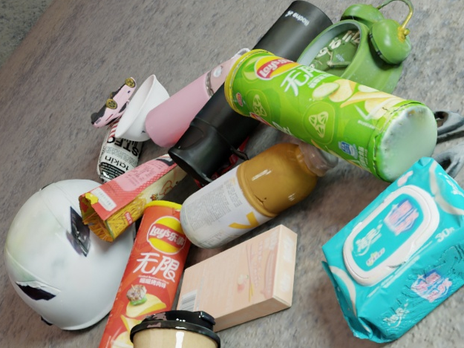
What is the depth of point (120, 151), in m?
1.120
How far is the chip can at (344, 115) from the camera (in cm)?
63.7
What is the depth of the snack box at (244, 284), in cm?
71.5
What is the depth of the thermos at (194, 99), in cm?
97.7
